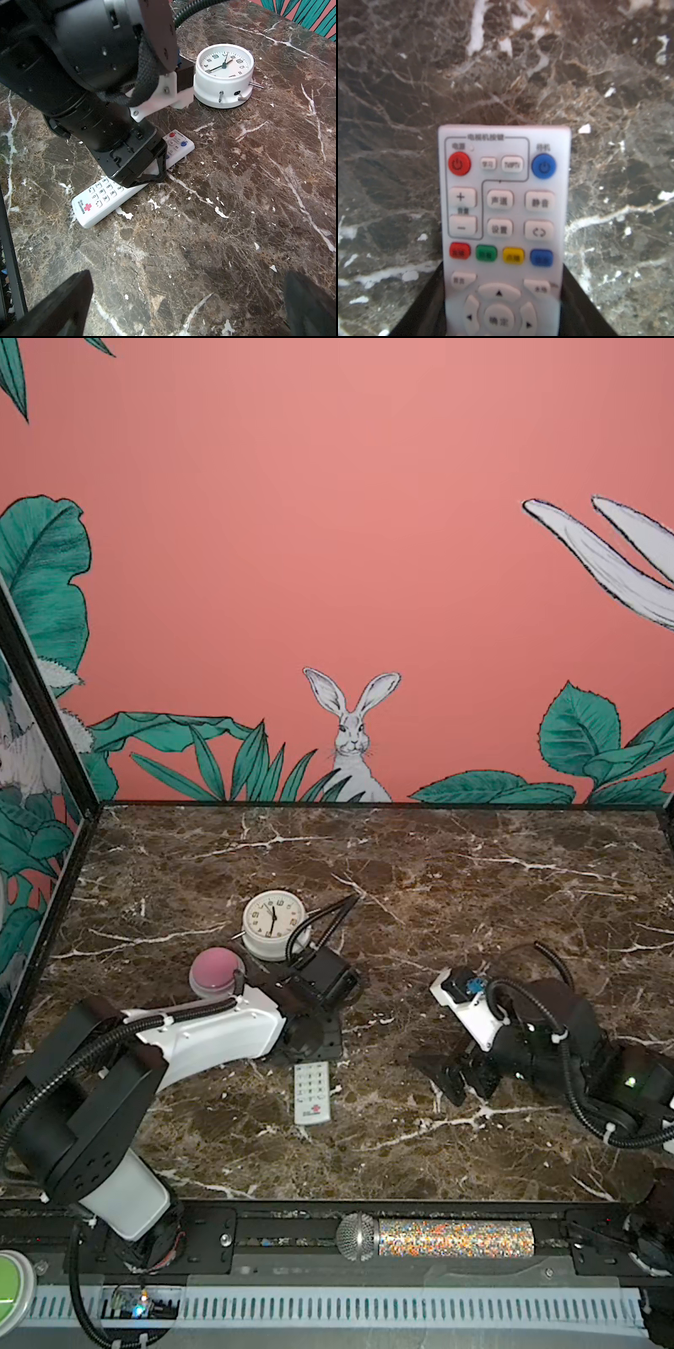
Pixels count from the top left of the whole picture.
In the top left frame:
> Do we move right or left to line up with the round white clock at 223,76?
Right
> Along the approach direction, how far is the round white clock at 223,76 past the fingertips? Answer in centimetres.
31.2 cm
